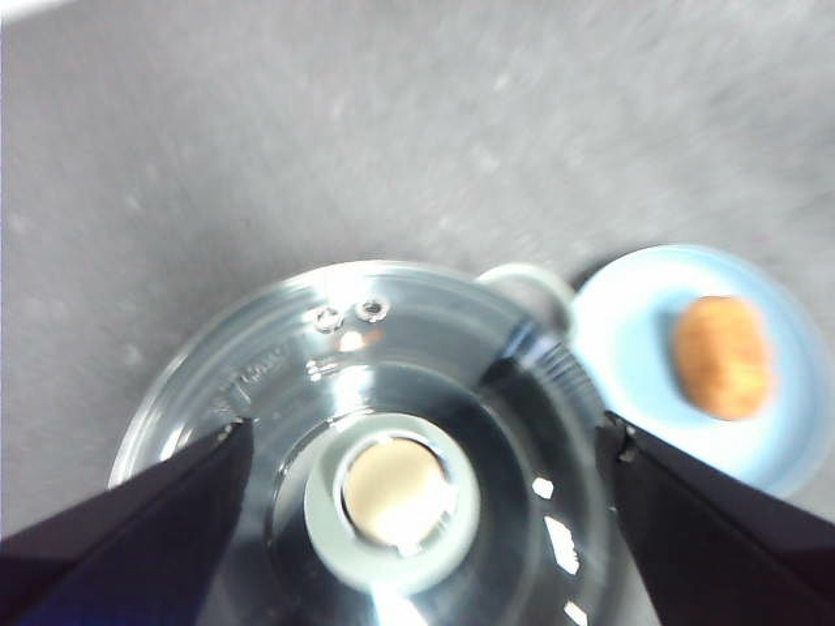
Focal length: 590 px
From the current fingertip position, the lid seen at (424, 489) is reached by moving 0.1 cm to the left, 7.5 cm down and 7.9 cm forward.
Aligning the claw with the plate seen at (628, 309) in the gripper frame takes 15.9 cm to the right and 9.0 cm down.
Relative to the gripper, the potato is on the right.
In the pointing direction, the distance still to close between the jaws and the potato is 26.1 cm.
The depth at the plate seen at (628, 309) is 47.1 cm.
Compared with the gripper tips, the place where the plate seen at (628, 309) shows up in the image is higher.
